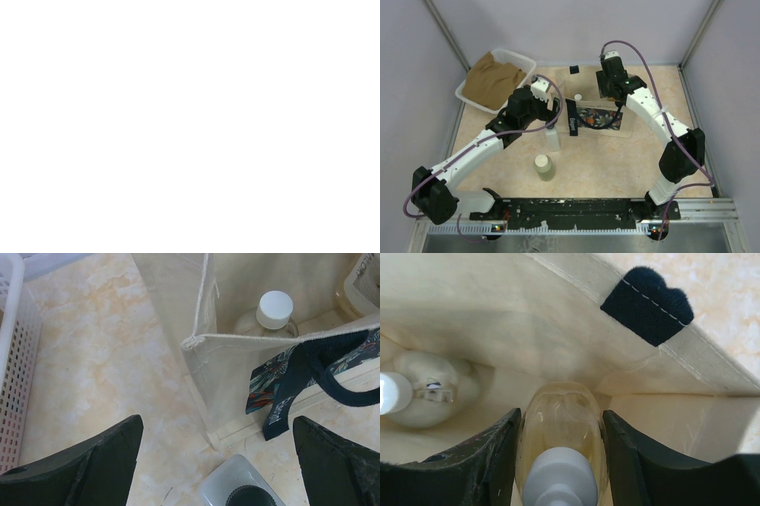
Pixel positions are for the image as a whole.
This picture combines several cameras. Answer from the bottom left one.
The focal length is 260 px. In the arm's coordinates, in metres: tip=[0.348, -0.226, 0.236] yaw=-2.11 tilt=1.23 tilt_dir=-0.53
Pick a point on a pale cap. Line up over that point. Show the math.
Pale cap: at (274, 310)
Going straight down, the gripper lands at: (222, 460)
Error right in the picture ≈ 0.049 m
Error up in the picture ≈ 0.110 m
Picture right, in the arm's axes = (cos(yaw), sin(yaw)) = (cos(-2.11), sin(-2.11)) = (-0.513, -0.858)
Picture up, in the arm's axes = (-sin(yaw), cos(yaw)) = (0.858, -0.513)
Move = error right × picture right + error up × picture up = 0.049 × (-0.513, -0.858) + 0.110 × (0.858, -0.513) = (0.069, -0.098) m
Goal = tip + move = (0.348, -0.226) + (0.069, -0.098) = (0.417, -0.324) m
Distance to move = √(0.069² + (-0.098)²) = 0.120 m
Lined up to begin with (within 0.02 m)? 0.120 ≥ 0.02, so no
